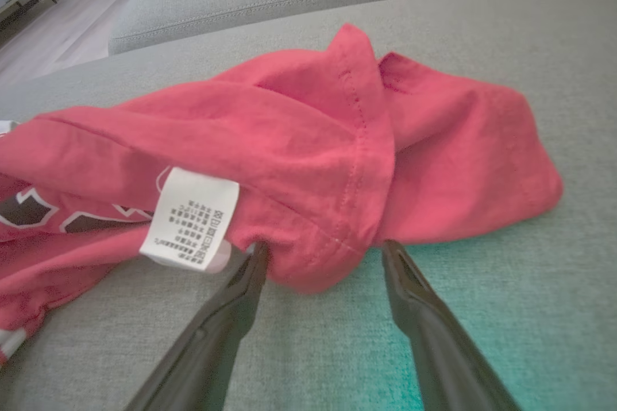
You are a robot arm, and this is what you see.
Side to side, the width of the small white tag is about 25mm.
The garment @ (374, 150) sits 114mm from the camera.
